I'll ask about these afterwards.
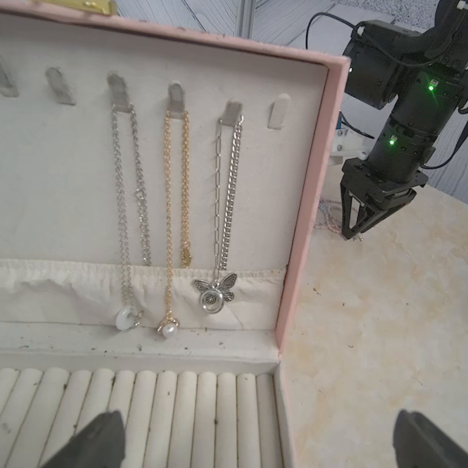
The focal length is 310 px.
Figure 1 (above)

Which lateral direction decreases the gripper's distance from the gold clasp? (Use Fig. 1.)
left
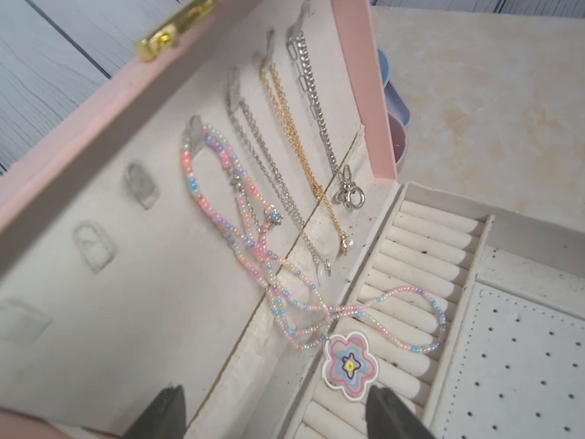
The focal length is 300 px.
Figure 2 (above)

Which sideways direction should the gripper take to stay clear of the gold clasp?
right
